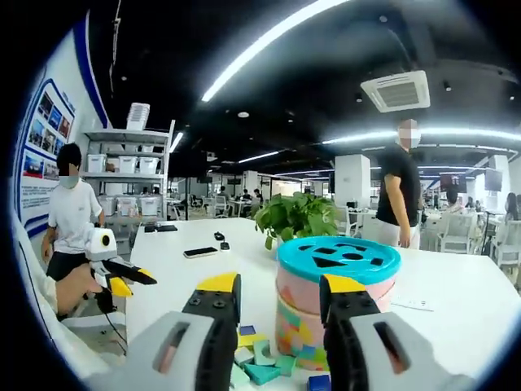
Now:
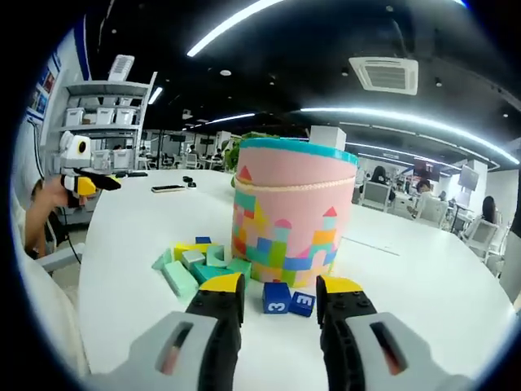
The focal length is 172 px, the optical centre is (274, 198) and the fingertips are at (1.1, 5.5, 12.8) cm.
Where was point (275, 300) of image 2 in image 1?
[318, 387]
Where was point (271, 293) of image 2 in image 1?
[315, 383]
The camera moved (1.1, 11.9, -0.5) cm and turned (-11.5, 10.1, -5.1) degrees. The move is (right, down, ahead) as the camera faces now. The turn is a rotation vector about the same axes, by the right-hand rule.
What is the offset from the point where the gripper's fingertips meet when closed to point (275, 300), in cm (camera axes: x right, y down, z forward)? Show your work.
Match in image 1: (318, 387)
Lens distortion: too large to triangulate
Depth by eye ≈ 16.8 cm
Right of the camera ≈ 0.2 cm
Down from the camera ≈ 11.5 cm
From the fingertips = (right, down, depth) - fingertips = (0.2, 11.5, 16.8) - (1.1, 5.5, 12.8) = (-0.9, 6.0, 4.0) cm
If I closed now, would that point be between the fingertips? no
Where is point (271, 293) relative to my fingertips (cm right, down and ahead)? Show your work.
Match in image 1: (315, 383)
Lens distortion: too large to triangulate
Depth by eye ≈ 17.7 cm
Right of the camera ≈ -0.2 cm
Down from the camera ≈ 11.0 cm
From the fingertips = (right, down, depth) - fingertips = (-0.2, 11.0, 17.7) - (1.1, 5.5, 12.8) = (-1.3, 5.5, 4.9) cm
If I closed now, would that point be between the fingertips? no
